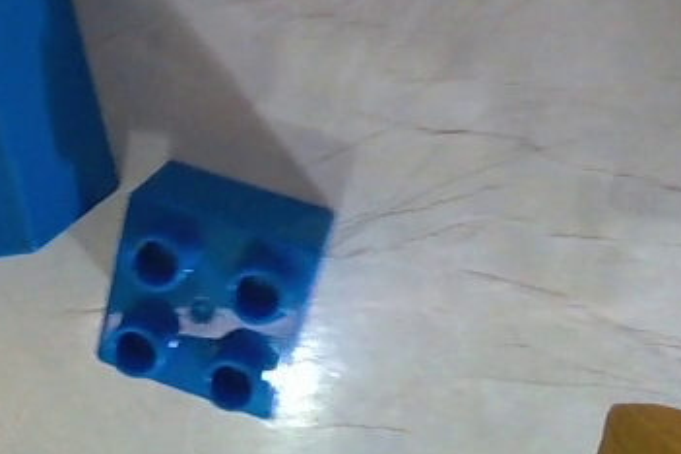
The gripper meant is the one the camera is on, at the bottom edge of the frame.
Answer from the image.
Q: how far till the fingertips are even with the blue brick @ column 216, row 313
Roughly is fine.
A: ~0.03 m
